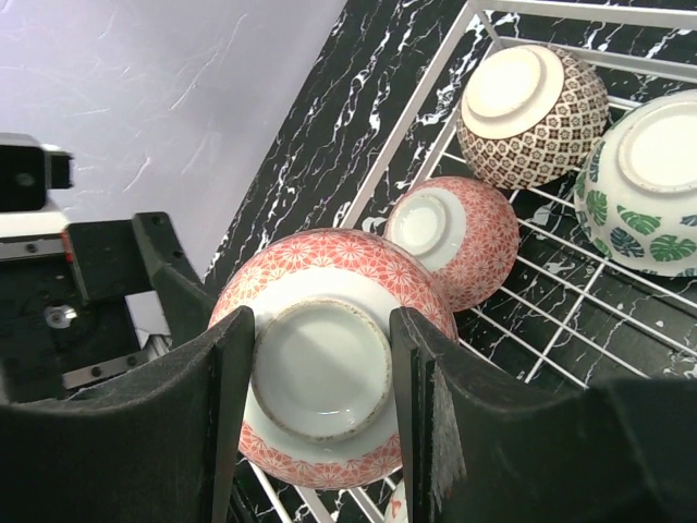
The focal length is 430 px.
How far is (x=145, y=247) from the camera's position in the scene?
26.5 cm

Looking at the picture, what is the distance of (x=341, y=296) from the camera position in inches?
5.96

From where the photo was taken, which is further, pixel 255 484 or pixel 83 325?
pixel 255 484

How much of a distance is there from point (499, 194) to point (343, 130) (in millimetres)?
278

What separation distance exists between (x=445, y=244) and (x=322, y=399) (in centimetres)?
19.6

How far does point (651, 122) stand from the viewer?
24.3 centimetres

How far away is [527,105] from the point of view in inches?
11.53

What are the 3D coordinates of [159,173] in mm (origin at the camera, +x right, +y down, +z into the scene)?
(-271, -131, 609)

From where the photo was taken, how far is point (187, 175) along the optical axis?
634 mm

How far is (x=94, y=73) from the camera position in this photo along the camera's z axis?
506 mm

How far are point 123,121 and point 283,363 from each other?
533 mm

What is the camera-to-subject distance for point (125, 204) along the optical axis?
60.4 cm

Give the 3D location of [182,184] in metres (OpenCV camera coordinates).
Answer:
(-0.249, -0.121, 0.637)

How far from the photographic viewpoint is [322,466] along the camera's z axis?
157 mm

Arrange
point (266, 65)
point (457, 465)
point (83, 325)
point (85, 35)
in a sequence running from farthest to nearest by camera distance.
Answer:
point (266, 65) → point (85, 35) → point (83, 325) → point (457, 465)

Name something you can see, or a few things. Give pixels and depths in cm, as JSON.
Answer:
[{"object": "pink bowl", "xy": [457, 240], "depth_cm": 31.1}, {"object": "green-leaf bowl", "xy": [653, 180], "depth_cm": 23.6}, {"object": "brown-patterned bowl", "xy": [534, 114], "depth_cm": 29.3}]

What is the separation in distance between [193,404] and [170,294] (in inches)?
7.53

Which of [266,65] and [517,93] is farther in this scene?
[266,65]
